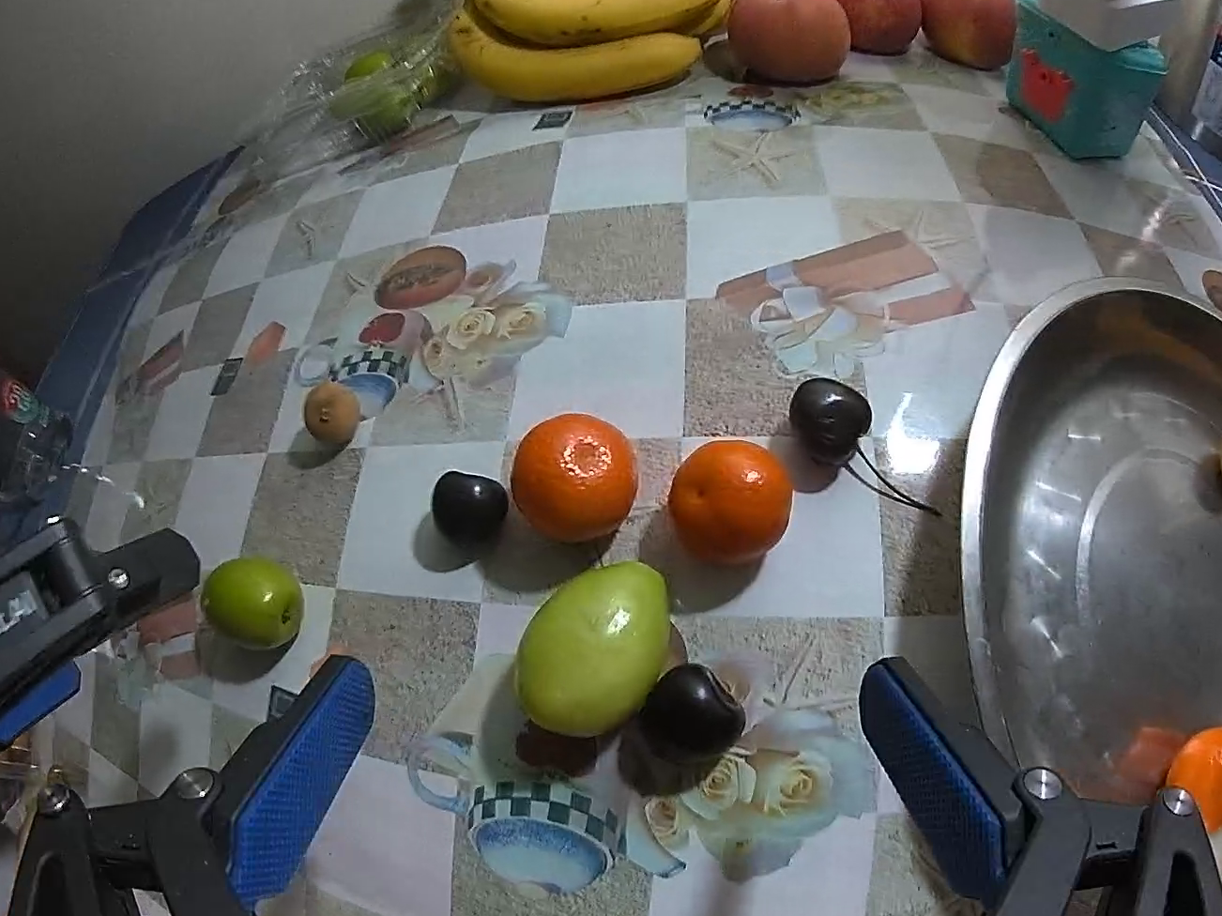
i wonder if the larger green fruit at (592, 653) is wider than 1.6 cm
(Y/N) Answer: Y.
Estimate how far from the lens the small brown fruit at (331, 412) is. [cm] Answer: Around 21.5 cm.
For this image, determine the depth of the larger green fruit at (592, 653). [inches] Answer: Around 5.7 in.
